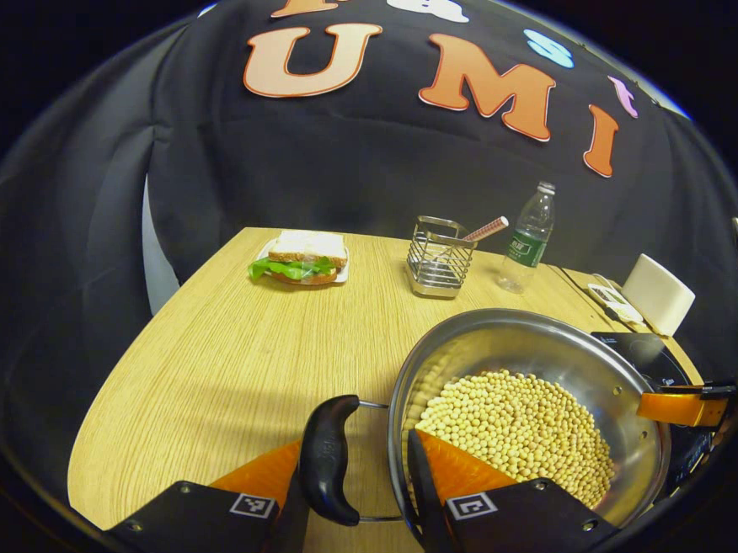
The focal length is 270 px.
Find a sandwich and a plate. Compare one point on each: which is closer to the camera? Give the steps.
Sandwich: at (304, 259), depth ≈ 35.1 cm
Plate: at (342, 272), depth ≈ 39.6 cm
Comparison: 35.1 < 39.6
Answer: sandwich
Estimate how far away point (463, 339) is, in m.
0.206
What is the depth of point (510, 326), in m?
0.219
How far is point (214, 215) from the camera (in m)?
0.609
